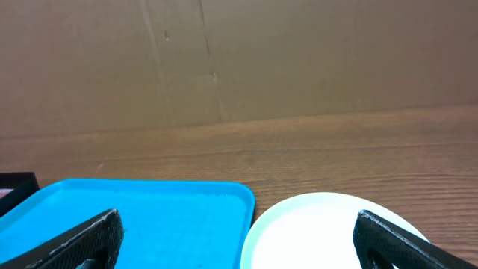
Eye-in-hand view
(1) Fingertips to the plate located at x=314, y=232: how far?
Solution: 8.9 inches
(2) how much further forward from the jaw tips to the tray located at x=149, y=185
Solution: 10.5 inches
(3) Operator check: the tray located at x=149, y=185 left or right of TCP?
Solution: left
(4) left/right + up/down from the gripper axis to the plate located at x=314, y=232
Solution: 3.6 inches to the right, 6.0 inches down
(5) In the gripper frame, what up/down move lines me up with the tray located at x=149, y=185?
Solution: 7.2 inches down
